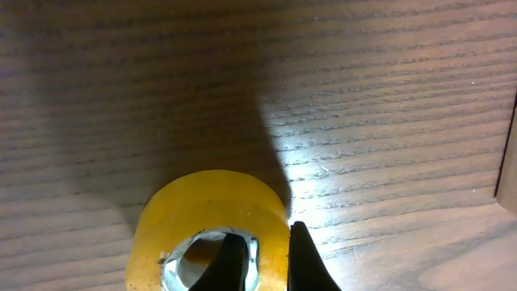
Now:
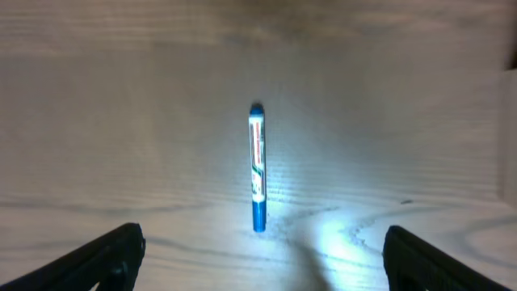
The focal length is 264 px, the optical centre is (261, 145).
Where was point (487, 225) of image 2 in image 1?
[466, 250]
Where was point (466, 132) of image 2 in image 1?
[444, 40]
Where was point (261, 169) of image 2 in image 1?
out of view
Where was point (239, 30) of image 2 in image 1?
out of view
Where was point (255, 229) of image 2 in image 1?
out of view
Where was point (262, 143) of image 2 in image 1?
out of view
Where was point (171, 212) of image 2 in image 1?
out of view
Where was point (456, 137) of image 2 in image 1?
[417, 60]
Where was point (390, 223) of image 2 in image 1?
out of view
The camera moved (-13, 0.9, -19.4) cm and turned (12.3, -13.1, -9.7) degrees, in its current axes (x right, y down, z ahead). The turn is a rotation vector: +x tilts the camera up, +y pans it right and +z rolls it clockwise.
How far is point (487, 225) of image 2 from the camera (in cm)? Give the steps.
Match in image 1: (466, 250)
Lens distortion: small
Corrected for the turn = (466, 250) rotated by (-12.3, 13.1, 9.7) degrees = (597, 422)
Disparity in y = 422 - 225 = 197 px
Pixels from centre = 422 - 145 = 277 px
Depth = (focal length * move down - pixels from centre * move ahead) / disparity = (264 * 0.9 - 277 * (-19.4)) / 197 = (237.6 - (-5373.8)) / 197 = 5611.4 / 197 = 28.5 cm
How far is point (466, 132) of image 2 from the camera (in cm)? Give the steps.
Match in image 1: (444, 40)
Lens distortion: small
Corrected for the turn = (444, 40) rotated by (-12.3, 13.1, 9.7) degrees = (552, 128)
Disparity in x = 552 - 466 = 86 px
Pixels from centre = 552 - 261 = 291 px
Depth = (focal length * move right - pixels from centre * move ahead) / disparity = (264 * (-13) - 291 * (-19.4)) / 86 = (-3432 - (-5645.4)) / 86 = 2213.4 / 86 = 25.7 cm
